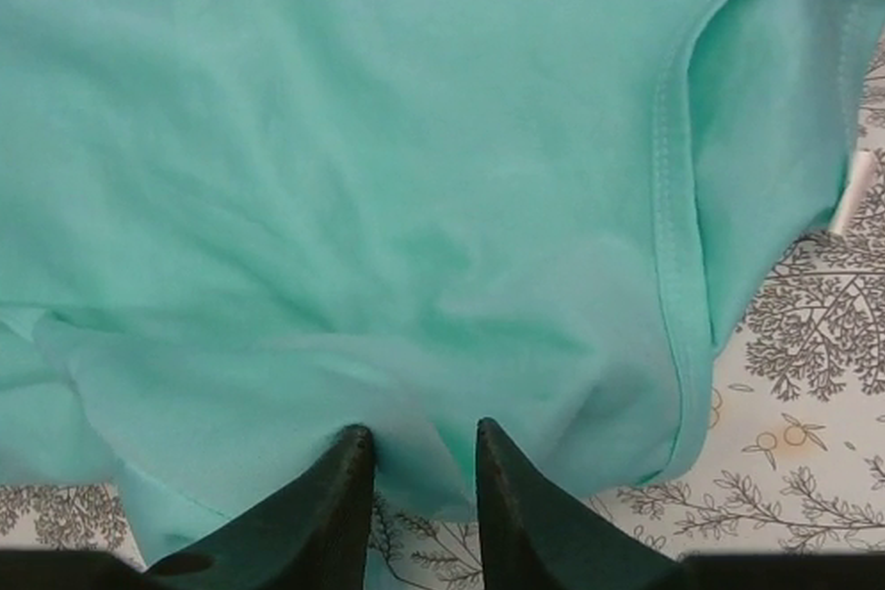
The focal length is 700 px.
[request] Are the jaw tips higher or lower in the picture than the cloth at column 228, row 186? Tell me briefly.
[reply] The jaw tips are lower in the picture.
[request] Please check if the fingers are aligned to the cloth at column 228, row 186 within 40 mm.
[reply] no
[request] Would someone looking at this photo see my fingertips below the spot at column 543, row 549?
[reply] No.
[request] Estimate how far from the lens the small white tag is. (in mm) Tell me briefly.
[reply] 225 mm from the camera.
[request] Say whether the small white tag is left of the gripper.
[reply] no
